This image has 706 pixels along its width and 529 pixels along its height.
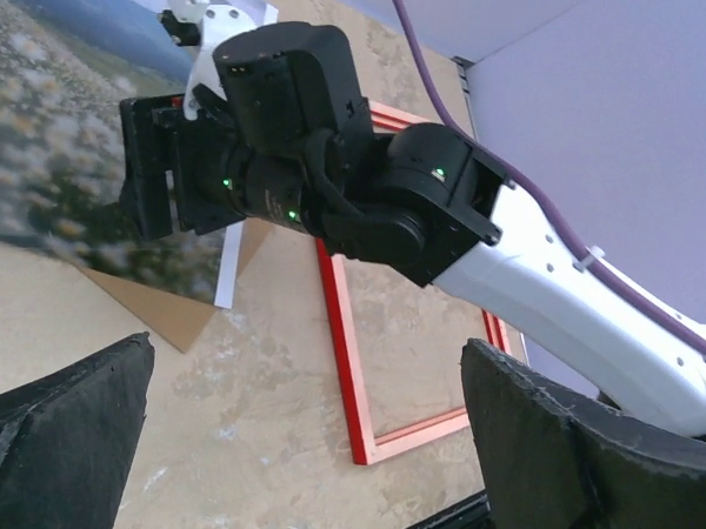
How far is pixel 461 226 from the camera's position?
0.864 ft

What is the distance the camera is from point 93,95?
435 millimetres

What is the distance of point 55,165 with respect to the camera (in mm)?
397

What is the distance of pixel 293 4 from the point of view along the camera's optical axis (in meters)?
0.669

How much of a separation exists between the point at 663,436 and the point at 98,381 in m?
0.108

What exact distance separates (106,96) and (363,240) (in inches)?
12.32

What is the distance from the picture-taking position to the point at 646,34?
0.784m

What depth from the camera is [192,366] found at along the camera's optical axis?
43.7cm

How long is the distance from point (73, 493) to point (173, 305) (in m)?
0.353

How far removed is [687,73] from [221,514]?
837mm

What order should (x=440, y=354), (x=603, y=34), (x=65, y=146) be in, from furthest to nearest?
1. (x=603, y=34)
2. (x=440, y=354)
3. (x=65, y=146)

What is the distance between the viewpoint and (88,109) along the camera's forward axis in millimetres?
429

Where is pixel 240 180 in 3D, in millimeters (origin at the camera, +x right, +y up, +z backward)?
(-72, 54, -322)

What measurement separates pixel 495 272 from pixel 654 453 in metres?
0.215

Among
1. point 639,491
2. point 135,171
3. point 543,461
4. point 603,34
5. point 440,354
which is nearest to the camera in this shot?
point 639,491

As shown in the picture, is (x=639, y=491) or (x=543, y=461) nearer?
(x=639, y=491)

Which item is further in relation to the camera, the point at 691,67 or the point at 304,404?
the point at 691,67

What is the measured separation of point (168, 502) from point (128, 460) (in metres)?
0.315

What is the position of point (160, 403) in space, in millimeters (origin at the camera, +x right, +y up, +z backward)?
(-159, -115, -410)

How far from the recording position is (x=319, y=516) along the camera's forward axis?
0.487 m

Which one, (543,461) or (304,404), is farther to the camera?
(304,404)

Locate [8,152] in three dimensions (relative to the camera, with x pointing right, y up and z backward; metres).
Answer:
(-0.264, 0.086, -0.374)

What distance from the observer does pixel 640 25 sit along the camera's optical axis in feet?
2.592
